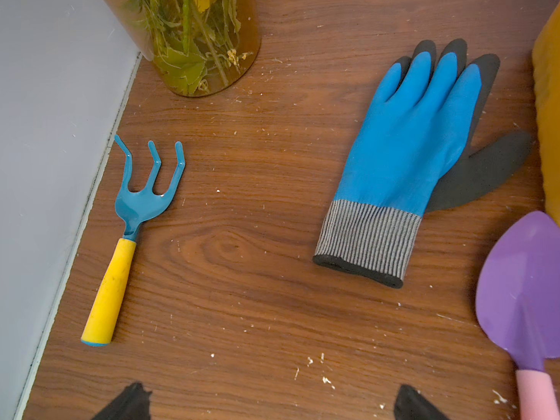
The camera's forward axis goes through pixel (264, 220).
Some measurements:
Prompt: How is the glove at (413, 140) positioned relative to the gripper's fingertips? Answer with x, y, z in cm, where the camera axes are x forward, y right, z down.
Response: (14.5, 13.7, -13.9)

Prompt: What translation, in cm, carries the fingertip point onto the shovel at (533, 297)? Express it along the camera axes: x forward, y right, z down.
Response: (10.2, 20.5, -1.2)

